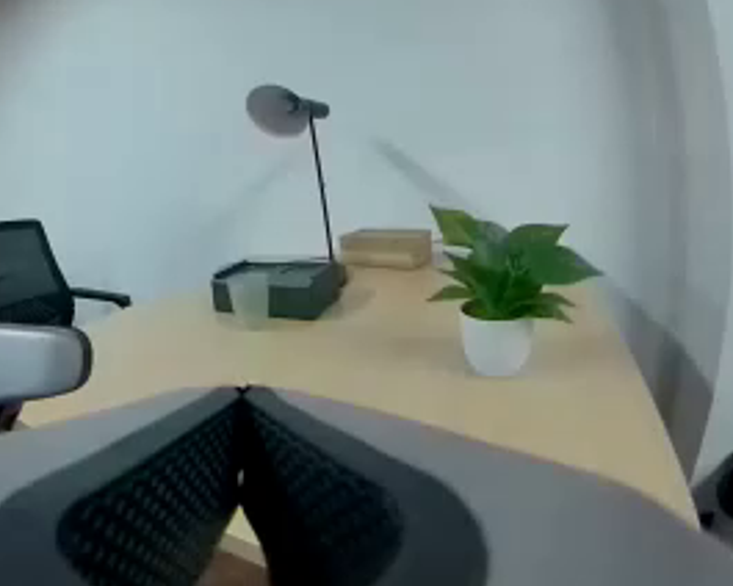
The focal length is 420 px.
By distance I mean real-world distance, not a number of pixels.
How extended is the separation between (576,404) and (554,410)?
0.028m

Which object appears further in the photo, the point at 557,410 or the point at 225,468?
the point at 557,410

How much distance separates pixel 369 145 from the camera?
1168 millimetres

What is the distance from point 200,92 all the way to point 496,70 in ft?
3.177

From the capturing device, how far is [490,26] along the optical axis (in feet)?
3.185

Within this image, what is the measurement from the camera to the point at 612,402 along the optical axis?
1.552ft

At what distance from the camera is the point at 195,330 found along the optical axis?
77.8 centimetres

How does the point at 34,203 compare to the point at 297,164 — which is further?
the point at 34,203

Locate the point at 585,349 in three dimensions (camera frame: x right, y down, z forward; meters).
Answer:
(0.303, 0.085, 0.594)

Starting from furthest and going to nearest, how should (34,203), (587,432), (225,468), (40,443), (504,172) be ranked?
(34,203)
(504,172)
(587,432)
(225,468)
(40,443)

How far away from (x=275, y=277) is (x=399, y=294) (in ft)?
0.860

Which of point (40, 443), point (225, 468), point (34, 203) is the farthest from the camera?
point (34, 203)

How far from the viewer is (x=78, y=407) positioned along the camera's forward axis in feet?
1.669

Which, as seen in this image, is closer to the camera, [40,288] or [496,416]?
[496,416]

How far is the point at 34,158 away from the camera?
1639mm

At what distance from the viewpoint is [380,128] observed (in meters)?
1.143

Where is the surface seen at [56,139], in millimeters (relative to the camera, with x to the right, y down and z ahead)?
(-1472, -695, 1543)

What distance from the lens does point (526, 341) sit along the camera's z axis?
535mm

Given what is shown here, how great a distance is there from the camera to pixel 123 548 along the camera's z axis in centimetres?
6.5

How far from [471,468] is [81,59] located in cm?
206.8

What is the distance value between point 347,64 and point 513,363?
3.133 feet

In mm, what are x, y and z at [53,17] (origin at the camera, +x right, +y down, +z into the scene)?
(-1450, -1284, 1326)

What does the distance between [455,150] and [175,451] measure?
114.2cm
